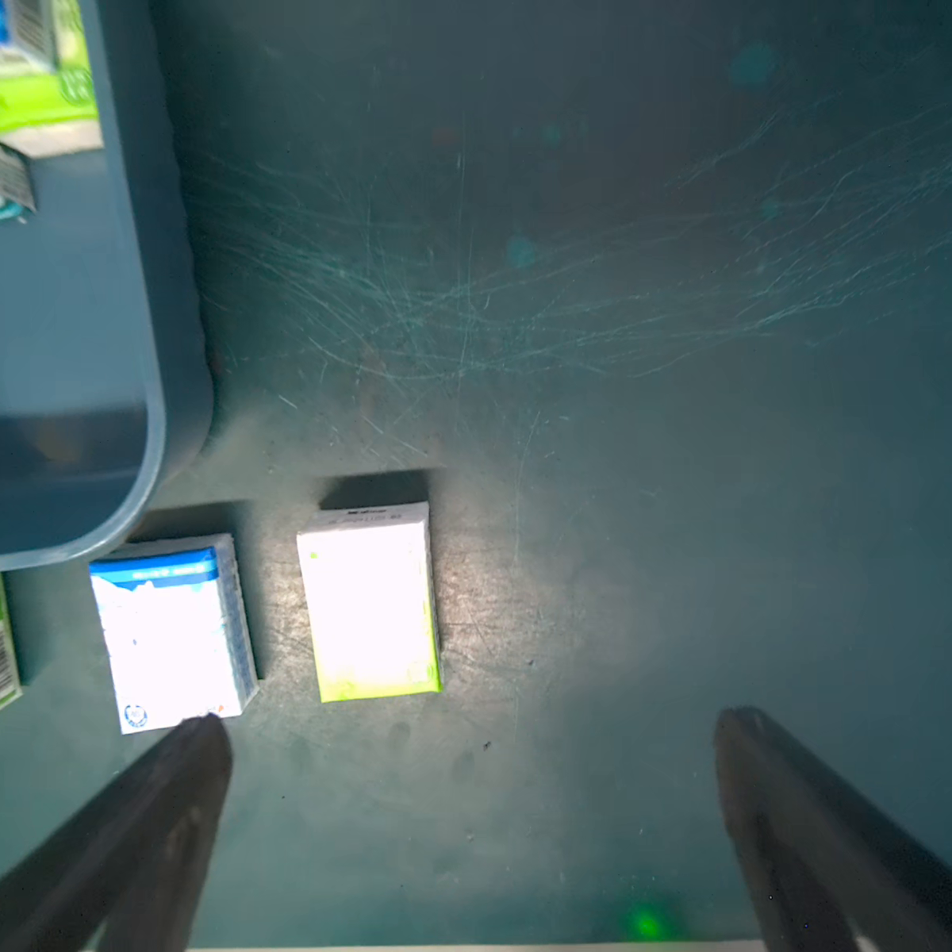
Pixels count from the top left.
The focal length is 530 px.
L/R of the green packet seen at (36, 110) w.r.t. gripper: left
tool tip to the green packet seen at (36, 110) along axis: 0.16 meters
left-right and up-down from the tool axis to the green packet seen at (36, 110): left 0.16 meters and up 0.10 meters
